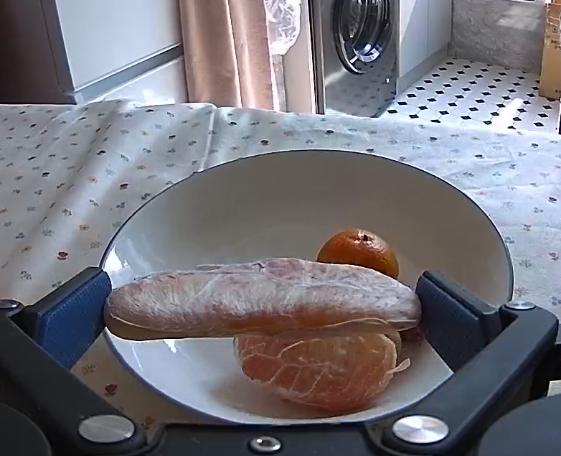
Input: At what distance from the camera does the soft pomelo segment near [264, 297] appear (cm)? Just the number.
Output: 13.1
Input: Which has the lower depth value, point [434, 52] or point [89, 218]?
Output: point [89, 218]
Input: Does the gap between the lens and point [482, 19] exceed 500 cm? (yes/no)
Output: no
Input: Work out how far point [202, 302] is from the camera's viewpoint. Give it in cm. Just the number.
Output: 12.8
Input: camera to point [227, 364] distance pls
Give it in cm. Just the number.
Output: 25.2
